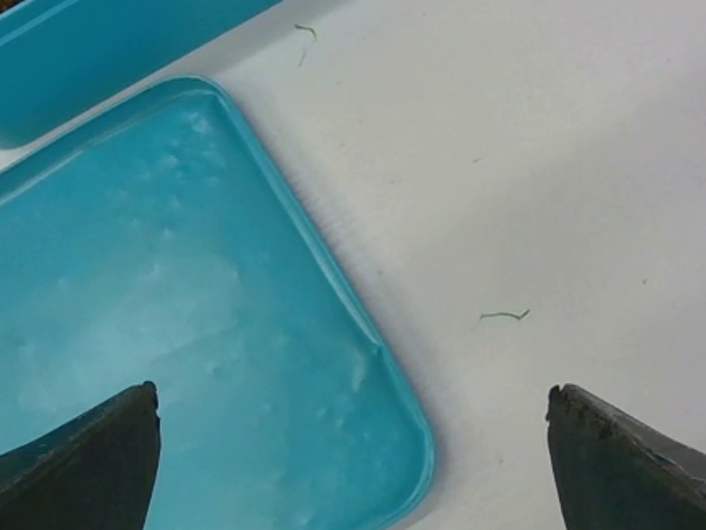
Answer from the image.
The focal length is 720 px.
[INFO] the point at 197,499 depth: 24.5 cm.
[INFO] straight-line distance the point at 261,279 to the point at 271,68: 8.5 cm.
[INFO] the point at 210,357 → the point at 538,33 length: 17.1 cm.
